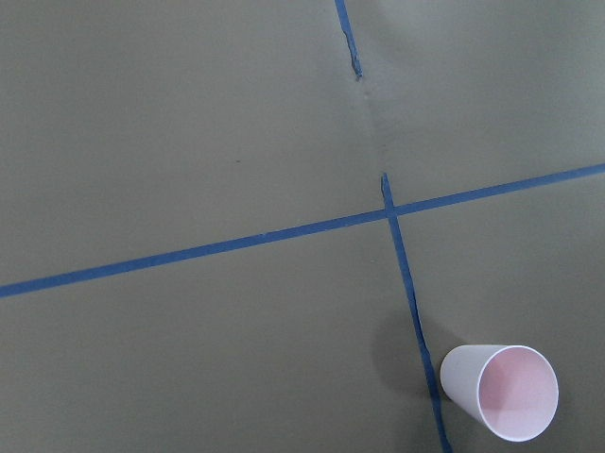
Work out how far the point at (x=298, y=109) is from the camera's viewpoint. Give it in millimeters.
Approximately 449 mm

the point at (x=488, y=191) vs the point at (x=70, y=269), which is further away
The point at (x=488, y=191)

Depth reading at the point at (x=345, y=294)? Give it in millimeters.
Approximately 433 mm

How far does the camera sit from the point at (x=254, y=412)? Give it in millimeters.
Approximately 403 mm

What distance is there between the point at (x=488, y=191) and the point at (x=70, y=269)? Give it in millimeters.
Approximately 424 mm

